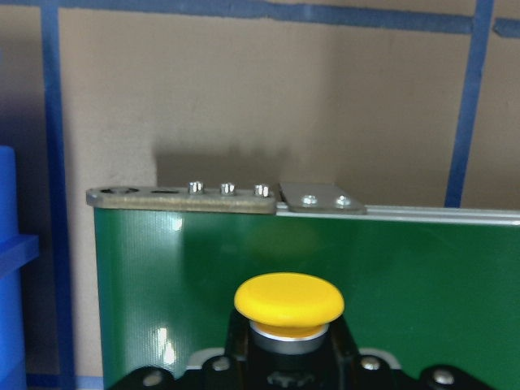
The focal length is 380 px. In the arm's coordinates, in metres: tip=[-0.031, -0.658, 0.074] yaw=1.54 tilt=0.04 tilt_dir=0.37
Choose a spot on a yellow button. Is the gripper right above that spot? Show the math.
Yellow button: pixel (288, 304)
Where the gripper would land: (280, 268)
Gap right in the image ≈ -0.004 m
Gap up in the image ≈ 0.024 m (measured in the arm's xy plane; from this camera angle, the point appears below the landing spot)
Image right, in the arm's axes = (cos(yaw), sin(yaw)) = (cos(1.54), sin(1.54)) = (0.031, 1.000)
Image up, in the arm's axes = (-sin(yaw), cos(yaw)) = (-1.000, 0.031)
Move = gap right × image right + gap up × image up = -0.004 × (0.031, 1.000) + 0.024 × (-1.000, 0.031) = (-0.024, -0.003) m
Target = tip + move = (-0.031, -0.658) + (-0.024, -0.003) = (-0.055, -0.661) m
Distance to move = √((-0.024)² + (-0.003)²) = 0.024 m
Lined up (within 0.02 m)? 0.024 ≥ 0.02, so no
